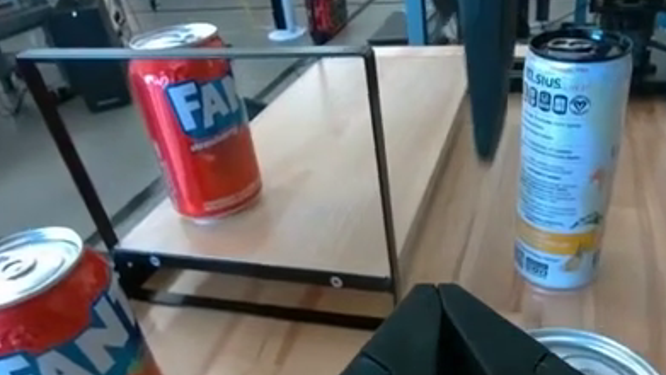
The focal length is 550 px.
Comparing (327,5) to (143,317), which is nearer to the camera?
(143,317)

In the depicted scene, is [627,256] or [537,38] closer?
[537,38]

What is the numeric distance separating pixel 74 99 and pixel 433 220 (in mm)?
3744

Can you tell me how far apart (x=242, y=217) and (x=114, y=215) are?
2133 mm

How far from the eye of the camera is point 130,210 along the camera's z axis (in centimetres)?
237.1

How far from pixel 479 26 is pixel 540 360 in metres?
0.099

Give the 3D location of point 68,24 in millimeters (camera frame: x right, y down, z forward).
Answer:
(-1565, -968, 3504)

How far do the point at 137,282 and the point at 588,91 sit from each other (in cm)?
32.8

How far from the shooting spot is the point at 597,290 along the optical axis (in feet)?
1.121

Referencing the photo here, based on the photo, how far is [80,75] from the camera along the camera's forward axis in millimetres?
3487

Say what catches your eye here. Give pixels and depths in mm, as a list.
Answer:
- shelf (334, 125): 518 mm

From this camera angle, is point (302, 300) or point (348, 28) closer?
point (302, 300)

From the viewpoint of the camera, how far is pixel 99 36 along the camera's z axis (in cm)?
356.0

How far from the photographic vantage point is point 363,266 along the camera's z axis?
0.329 m

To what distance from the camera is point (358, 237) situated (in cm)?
35.7

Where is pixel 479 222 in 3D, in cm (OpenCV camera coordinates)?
(11.6, 2.8, 42.7)

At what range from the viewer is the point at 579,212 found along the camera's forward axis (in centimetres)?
31.2

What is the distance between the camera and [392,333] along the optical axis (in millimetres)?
80
